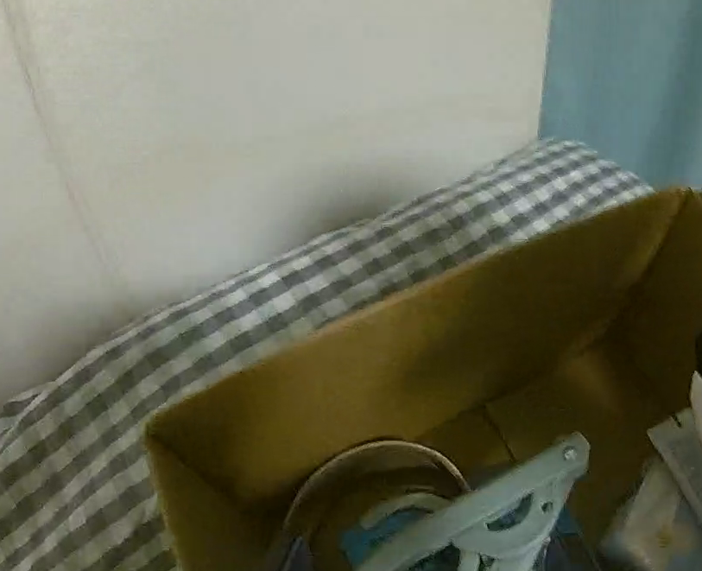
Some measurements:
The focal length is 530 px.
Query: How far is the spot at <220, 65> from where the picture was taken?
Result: 0.291 meters.
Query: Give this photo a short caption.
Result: Open cardboard box on checked fabric
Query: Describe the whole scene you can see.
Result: An open cardboard box sits in front of grey-and-white checked fabric, which lies against a pale wall. Inside the box are a round-rimmed item, a pale grey plastic-looking piece and some whitish items on the right. A blue surface shows in the upper right corner.
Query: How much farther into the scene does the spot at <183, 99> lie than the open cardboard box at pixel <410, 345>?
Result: 0.077 meters.
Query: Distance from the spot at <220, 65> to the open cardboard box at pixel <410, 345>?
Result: 0.204 meters.
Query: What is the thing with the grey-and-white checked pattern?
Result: It is a piece of checked fabric, possibly bedding or a cushion cover.
